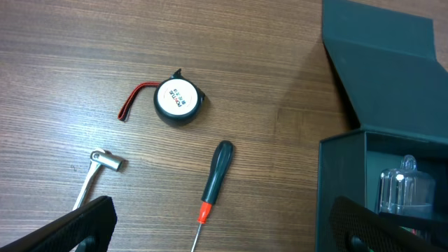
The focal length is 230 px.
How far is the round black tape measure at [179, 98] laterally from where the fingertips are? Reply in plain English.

For the fingers to line up with the round black tape measure at [179, 98], the hand should shift 5.0 centimetres to the left.

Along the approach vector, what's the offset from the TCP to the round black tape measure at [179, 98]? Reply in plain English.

Only counting the approach direction, the round black tape measure at [179, 98] is forward of the fingertip plane by 17.4 centimetres.

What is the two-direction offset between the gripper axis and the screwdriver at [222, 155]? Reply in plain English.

Aligning the claw with the screwdriver at [222, 155] in gripper coordinates takes 0.1 centimetres to the left and 7.6 centimetres down.

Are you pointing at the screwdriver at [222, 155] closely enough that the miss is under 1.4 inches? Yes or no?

No

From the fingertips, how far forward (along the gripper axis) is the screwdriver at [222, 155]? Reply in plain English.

In the gripper's forward direction, the gap from the tips to the screwdriver at [222, 155] measures 15.6 centimetres.

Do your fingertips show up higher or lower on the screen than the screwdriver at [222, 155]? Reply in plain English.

In the picture, the fingertips appear lower than the screwdriver at [222, 155].

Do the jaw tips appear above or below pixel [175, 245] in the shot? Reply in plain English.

In the shot, the jaw tips are above pixel [175, 245].

